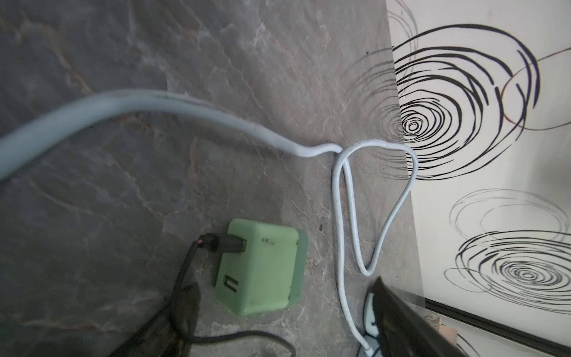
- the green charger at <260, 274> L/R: left
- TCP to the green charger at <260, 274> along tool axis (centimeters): 0.8
